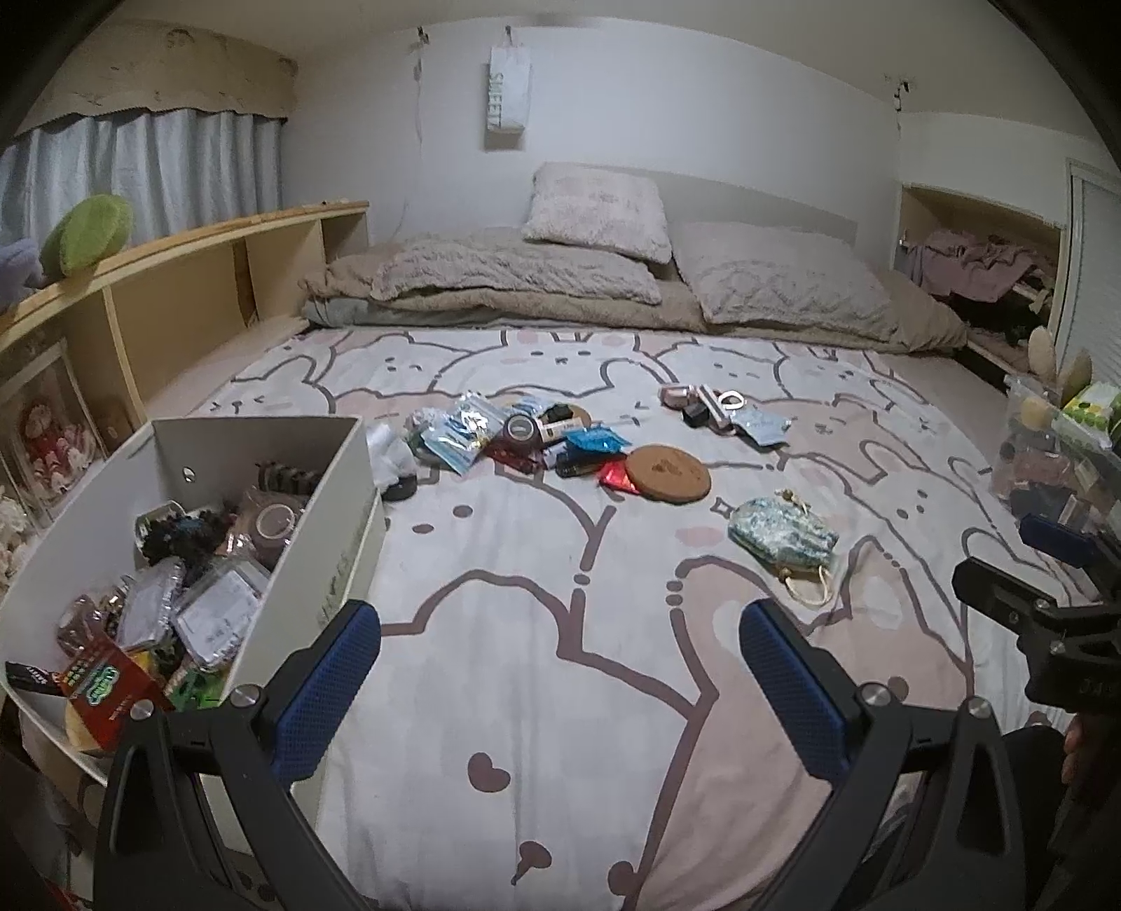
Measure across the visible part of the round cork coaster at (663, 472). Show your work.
True size: about 9.6 cm
Edges: (625, 464), (710, 483)
Size in the image = sqrt((710 - 625)^2 + (483 - 464)^2) = 87 px
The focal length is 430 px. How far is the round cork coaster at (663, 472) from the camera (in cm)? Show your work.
Distance = focal length * true size / size in the image = 430 * 9.6 / 87 = 47.4 cm
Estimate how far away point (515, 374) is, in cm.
69.6
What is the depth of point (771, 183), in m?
1.05
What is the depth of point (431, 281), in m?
0.85
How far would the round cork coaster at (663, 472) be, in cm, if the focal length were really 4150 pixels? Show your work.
Distance = focal length * true size / size in the image = 4150 * 9.6 / 87 = 457.9 cm
